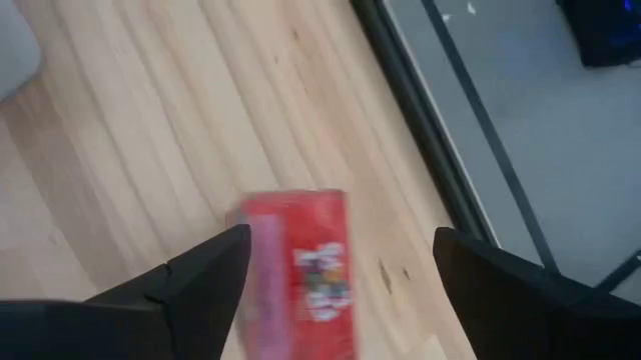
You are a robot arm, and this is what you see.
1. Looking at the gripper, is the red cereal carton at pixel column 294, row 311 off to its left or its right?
left
